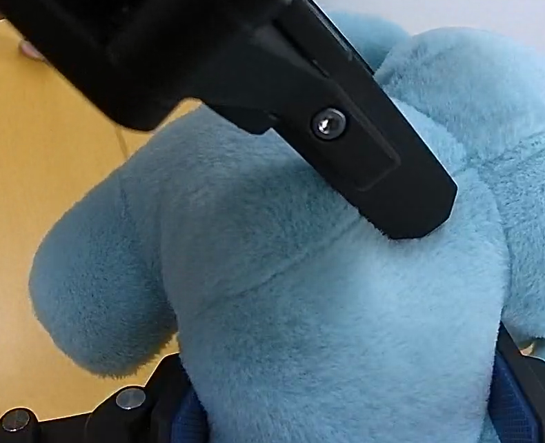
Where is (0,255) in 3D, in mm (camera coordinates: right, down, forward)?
(-236, 31, 308)

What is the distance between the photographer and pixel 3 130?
38.0 centimetres

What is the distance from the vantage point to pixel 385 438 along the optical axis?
2.96 inches

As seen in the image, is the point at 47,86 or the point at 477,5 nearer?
the point at 47,86

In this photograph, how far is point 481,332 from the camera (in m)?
0.078

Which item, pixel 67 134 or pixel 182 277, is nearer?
pixel 182 277

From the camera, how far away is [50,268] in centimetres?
9.2

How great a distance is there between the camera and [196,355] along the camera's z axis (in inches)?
3.30

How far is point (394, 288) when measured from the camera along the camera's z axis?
75 millimetres

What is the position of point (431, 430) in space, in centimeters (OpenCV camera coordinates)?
(3.1, 4.4, 7.6)

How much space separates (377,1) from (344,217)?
1173 millimetres

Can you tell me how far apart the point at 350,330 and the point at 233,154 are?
0.134 ft

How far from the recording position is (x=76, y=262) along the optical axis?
0.089m

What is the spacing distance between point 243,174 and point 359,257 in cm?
2.7

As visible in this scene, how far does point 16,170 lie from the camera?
367 millimetres

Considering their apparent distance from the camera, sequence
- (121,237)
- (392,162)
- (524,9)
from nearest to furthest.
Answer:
(392,162)
(121,237)
(524,9)

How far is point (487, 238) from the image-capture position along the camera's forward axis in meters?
0.079

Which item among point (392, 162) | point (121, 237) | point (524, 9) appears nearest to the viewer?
point (392, 162)

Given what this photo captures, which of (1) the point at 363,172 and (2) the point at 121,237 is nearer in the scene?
(1) the point at 363,172

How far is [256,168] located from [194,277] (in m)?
0.025

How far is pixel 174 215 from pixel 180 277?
0.041ft

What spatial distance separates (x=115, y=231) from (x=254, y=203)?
1.31 inches

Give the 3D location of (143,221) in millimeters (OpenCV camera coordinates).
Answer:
(-28, 0, 89)
